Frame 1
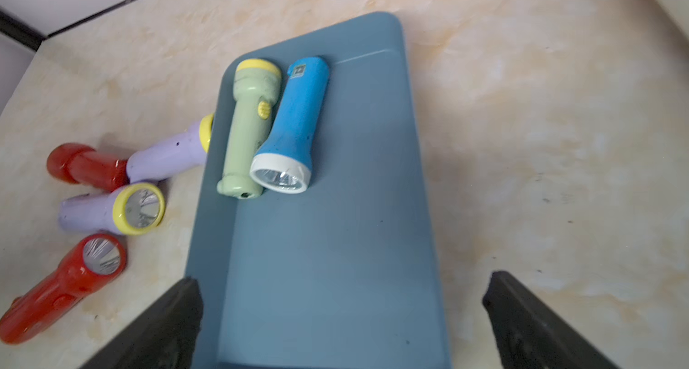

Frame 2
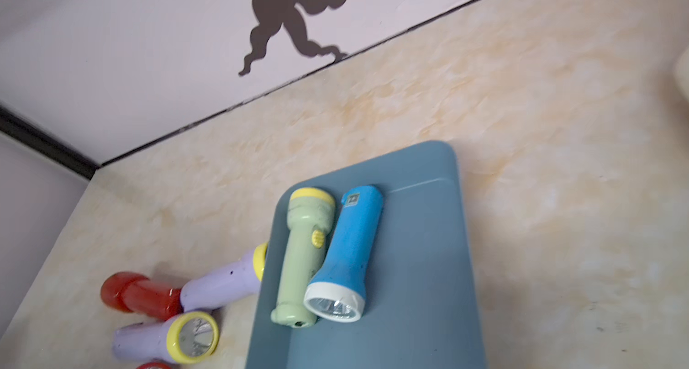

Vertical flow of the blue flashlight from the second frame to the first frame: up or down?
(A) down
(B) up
(B) up
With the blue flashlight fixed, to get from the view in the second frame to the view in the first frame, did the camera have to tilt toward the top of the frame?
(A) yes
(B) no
(B) no
